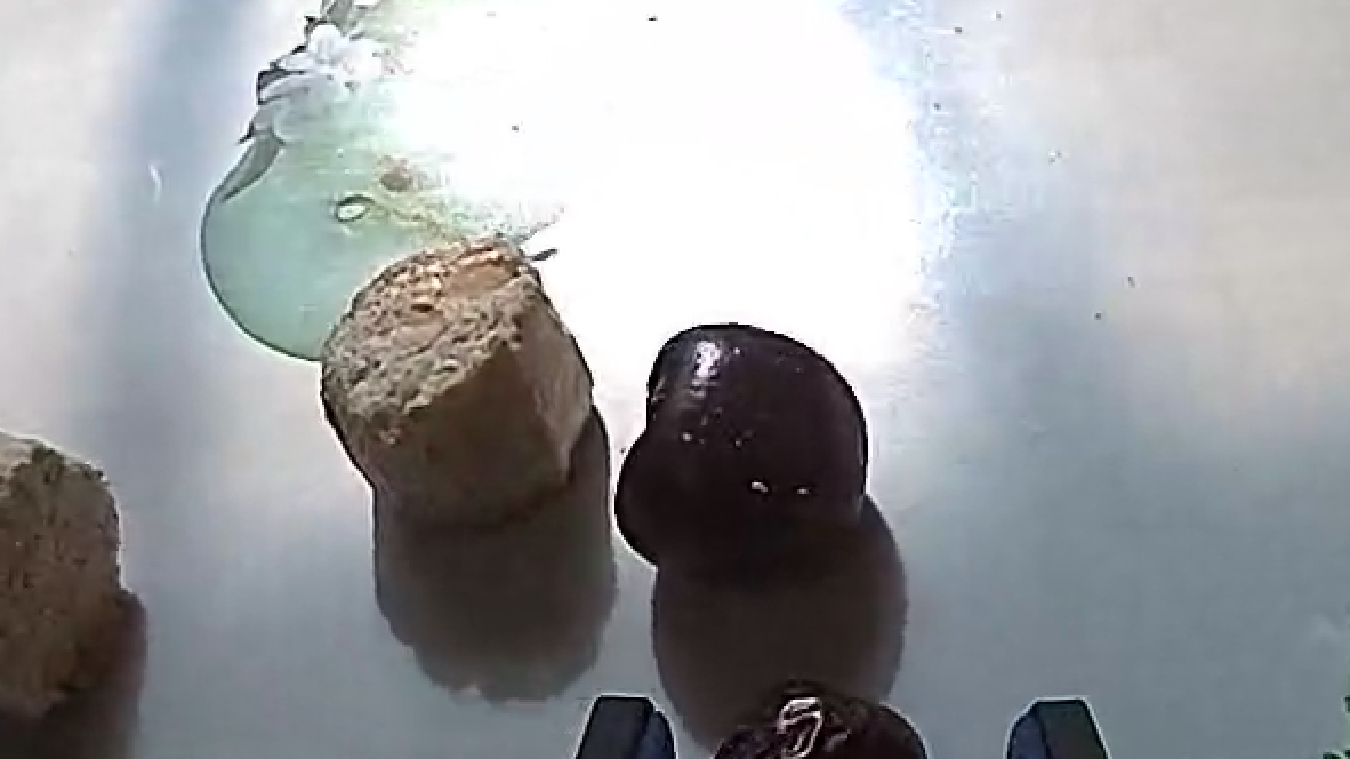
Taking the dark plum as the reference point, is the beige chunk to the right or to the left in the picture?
left

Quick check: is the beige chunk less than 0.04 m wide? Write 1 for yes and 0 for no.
1

